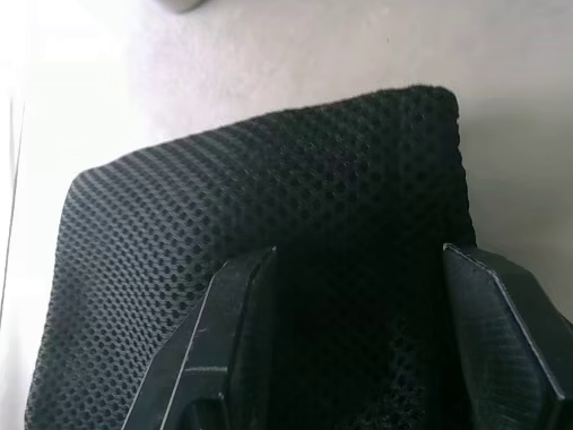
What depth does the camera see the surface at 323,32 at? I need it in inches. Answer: Somewhere near 5.6 in.
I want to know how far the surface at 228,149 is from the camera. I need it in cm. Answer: I'd estimate 11.4 cm.
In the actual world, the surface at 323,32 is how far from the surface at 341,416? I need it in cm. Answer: That's roughly 11.3 cm.
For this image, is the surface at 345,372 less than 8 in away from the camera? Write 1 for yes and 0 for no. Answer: 1
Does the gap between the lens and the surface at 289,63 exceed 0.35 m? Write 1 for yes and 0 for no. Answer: 0
